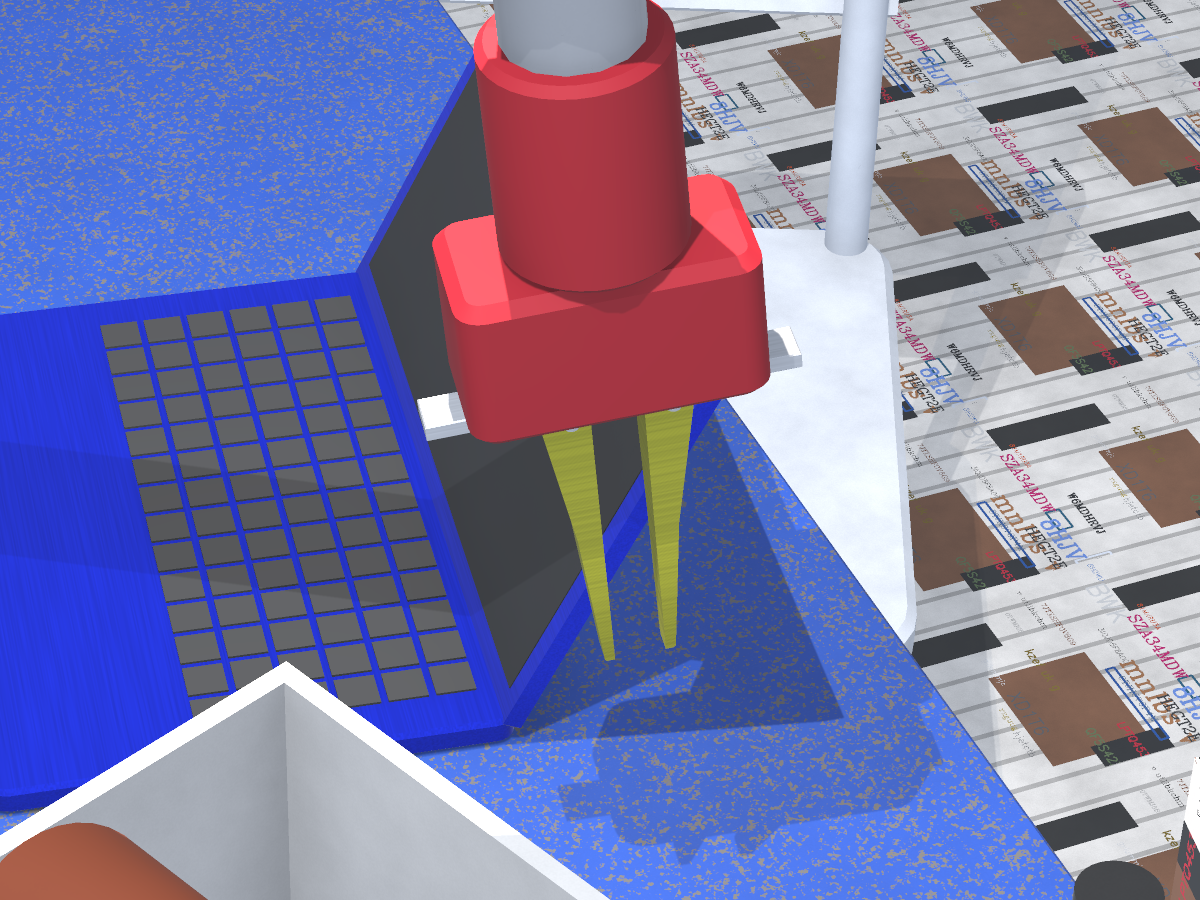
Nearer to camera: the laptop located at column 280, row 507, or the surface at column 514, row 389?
surface at column 514, row 389
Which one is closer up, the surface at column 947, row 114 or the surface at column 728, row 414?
surface at column 728, row 414
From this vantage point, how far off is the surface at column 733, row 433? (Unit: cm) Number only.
169
